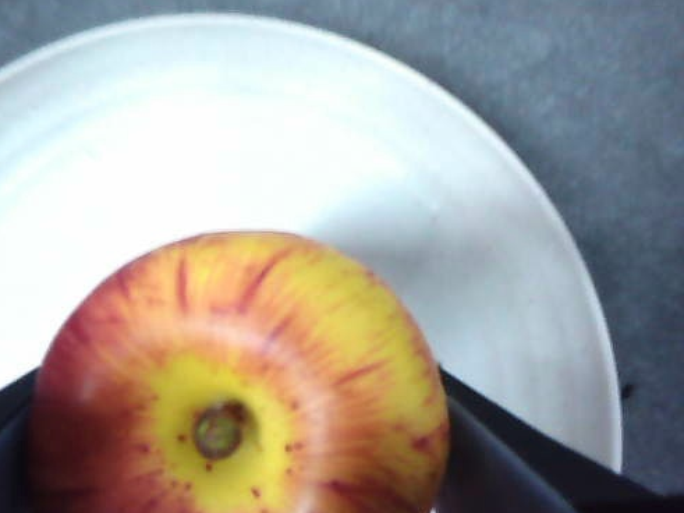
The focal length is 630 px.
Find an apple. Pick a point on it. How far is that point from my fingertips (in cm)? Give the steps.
Where the fingertips would meet: pixel (250, 370), depth ≈ 13.4 cm
Apple: pixel (241, 384), depth ≈ 9.0 cm
Forward = object depth - fingertip depth = 9.0 - 13.4 = -4.4 cm
Right of the fingertips ≈ -0.1 cm
Down from the fingertips ≈ -0.6 cm
Straight-line distance = √(forward² + right² + down²) = √((-4.4)² + (-0.1)² + (-0.6)²) = 4.4 cm
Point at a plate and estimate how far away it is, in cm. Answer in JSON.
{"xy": [135, 135], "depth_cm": 18.3}
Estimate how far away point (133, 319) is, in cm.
9.4
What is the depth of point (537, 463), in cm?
9.1
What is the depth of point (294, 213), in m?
0.18
